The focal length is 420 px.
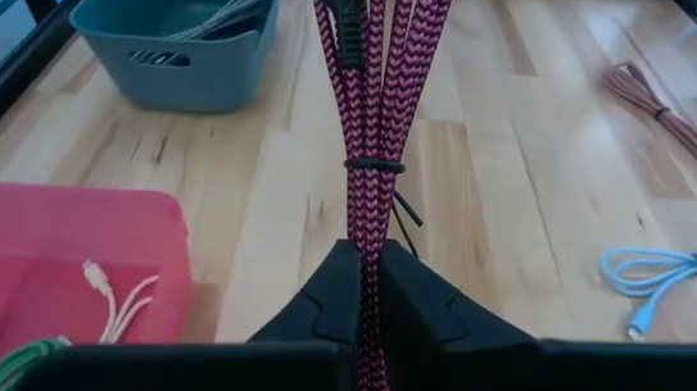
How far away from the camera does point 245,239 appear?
0.285 meters

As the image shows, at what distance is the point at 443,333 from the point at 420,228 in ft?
0.792

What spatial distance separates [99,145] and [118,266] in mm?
124

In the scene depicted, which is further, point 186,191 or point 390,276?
point 186,191

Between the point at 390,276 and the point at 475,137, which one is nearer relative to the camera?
the point at 390,276

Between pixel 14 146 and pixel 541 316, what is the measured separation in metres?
0.411

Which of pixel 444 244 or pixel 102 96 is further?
pixel 102 96

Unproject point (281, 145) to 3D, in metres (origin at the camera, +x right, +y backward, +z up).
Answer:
(-0.056, -0.342, 0.041)

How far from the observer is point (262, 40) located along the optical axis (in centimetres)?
34.2

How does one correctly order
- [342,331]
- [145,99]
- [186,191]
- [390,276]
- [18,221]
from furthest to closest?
[145,99]
[186,191]
[18,221]
[390,276]
[342,331]

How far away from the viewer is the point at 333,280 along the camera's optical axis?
0.265ft

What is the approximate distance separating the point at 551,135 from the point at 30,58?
0.485 meters

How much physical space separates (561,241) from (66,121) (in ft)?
1.340

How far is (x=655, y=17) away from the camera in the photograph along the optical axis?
53.0 cm

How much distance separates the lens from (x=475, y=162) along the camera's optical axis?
347mm

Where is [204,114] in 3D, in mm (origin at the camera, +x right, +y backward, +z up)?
(-127, -359, 71)

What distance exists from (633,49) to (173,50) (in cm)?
48.8

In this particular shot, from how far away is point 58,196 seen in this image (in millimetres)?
219

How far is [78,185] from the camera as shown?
0.302m

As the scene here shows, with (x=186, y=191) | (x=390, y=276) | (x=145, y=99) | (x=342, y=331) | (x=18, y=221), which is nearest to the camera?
(x=342, y=331)

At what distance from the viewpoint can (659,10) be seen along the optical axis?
1.775ft

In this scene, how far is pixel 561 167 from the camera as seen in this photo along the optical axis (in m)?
0.351

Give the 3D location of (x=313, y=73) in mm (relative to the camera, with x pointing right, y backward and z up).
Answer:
(-35, -407, 120)
